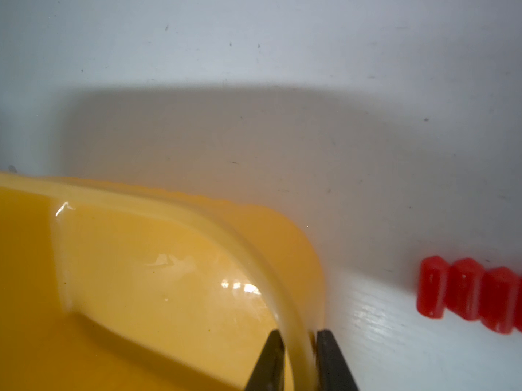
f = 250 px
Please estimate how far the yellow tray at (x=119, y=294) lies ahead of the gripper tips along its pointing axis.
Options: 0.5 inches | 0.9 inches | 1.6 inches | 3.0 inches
3.0 inches
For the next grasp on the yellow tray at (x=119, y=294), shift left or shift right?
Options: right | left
left
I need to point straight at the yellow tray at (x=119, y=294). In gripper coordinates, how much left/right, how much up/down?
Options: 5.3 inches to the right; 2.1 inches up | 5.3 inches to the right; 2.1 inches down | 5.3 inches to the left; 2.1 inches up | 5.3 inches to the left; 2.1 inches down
5.3 inches to the left; 2.1 inches down
